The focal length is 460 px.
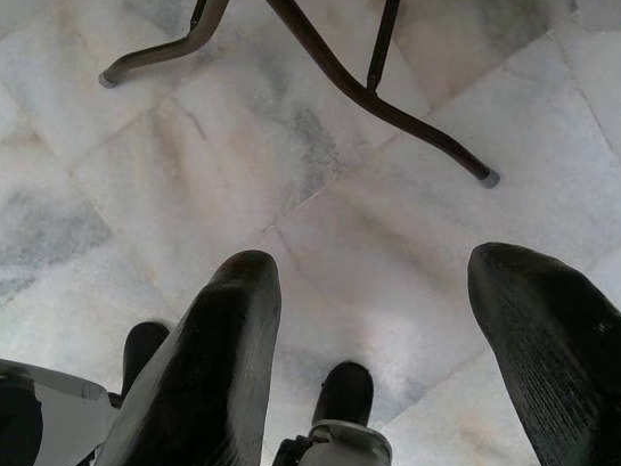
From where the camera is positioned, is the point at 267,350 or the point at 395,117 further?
the point at 395,117

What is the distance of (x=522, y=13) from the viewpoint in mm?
719

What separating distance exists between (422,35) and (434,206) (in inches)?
10.95

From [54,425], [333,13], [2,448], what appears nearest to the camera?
[2,448]

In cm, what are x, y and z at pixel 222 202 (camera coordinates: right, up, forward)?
(-13.2, 4.5, 70.2)

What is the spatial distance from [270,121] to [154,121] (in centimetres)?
18.5

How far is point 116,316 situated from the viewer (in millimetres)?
684

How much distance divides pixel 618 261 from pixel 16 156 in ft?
3.052

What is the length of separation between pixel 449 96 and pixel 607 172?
26.1 centimetres

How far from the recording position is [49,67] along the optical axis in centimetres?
77.3

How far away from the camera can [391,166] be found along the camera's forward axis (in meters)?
0.689

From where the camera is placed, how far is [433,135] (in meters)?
0.595

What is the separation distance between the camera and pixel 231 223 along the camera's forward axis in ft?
2.279

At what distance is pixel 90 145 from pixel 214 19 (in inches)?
13.61

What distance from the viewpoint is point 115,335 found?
67.9 cm

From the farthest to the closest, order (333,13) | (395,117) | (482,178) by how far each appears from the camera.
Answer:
(333,13) > (482,178) > (395,117)

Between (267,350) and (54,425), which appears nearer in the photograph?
(267,350)

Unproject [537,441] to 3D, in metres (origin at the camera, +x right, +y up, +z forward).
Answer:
(0.038, -0.035, 0.075)

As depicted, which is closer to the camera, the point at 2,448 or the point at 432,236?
the point at 2,448

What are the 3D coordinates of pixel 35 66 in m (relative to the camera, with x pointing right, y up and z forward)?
(-0.454, 0.275, 0.777)

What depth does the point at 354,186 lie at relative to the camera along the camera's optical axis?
0.689m

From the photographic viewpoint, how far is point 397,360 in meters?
0.645

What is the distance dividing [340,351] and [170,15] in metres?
0.607
